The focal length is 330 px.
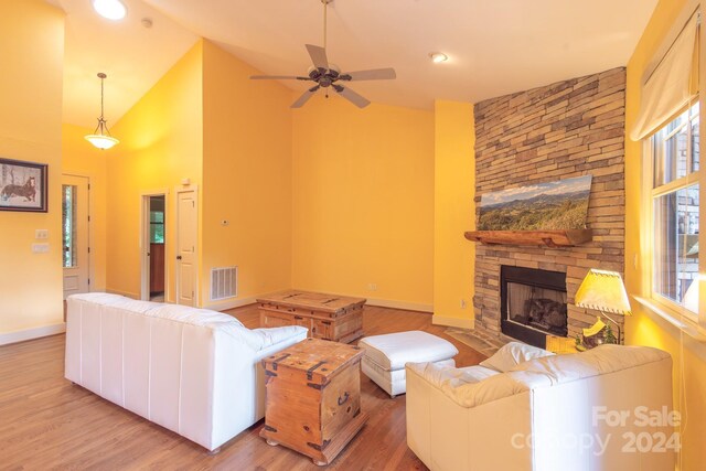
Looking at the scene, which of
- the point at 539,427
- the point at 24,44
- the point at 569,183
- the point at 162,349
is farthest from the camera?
the point at 24,44

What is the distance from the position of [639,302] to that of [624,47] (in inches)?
77.0

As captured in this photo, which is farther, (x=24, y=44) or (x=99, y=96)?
(x=99, y=96)

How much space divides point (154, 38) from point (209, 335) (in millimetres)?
5060

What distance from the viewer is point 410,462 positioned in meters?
1.92

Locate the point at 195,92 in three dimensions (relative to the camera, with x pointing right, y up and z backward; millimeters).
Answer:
(-2455, 2240, -5156)

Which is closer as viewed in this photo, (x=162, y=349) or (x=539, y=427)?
(x=539, y=427)

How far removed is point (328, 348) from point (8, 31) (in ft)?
17.0

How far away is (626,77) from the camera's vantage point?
277 centimetres

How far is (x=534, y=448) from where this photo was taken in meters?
1.16

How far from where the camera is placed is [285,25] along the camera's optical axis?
3861 millimetres

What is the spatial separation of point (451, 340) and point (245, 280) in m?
3.63

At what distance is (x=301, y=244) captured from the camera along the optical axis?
6805 mm

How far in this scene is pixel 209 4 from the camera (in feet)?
12.9

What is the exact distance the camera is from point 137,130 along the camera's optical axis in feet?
20.2

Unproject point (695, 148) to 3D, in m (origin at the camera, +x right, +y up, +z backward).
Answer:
(1.82, 0.46, -1.75)

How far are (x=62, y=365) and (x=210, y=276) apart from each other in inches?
85.0

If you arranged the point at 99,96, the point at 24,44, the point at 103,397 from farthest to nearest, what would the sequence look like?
the point at 99,96 > the point at 24,44 > the point at 103,397

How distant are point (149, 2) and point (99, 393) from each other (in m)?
4.64

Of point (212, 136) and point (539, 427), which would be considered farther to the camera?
point (212, 136)

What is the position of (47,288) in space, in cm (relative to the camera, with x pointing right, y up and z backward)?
(-391, -68, -423)

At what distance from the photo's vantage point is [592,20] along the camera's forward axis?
2.34 m

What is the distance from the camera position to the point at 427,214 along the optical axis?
5.58 m
